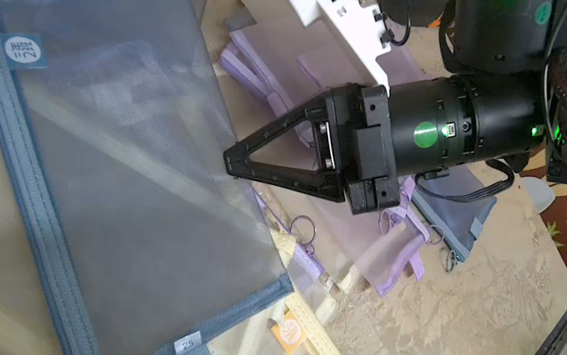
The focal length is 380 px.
Compare the depth of the point at (306, 300) and the point at (398, 135). Which is farther? Answer: the point at (306, 300)
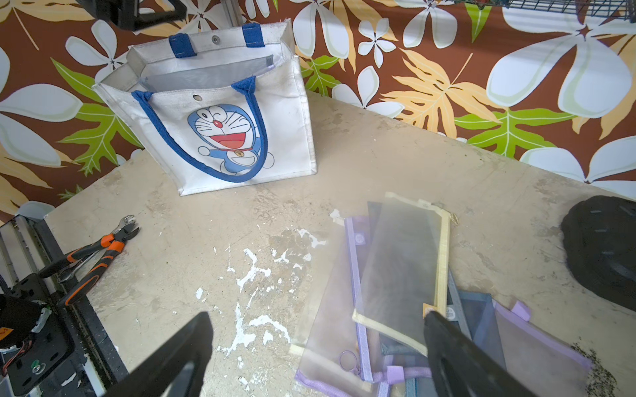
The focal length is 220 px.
Compare the depth of the point at (557, 164) and the point at (364, 321). Which is farther? Answer: the point at (557, 164)
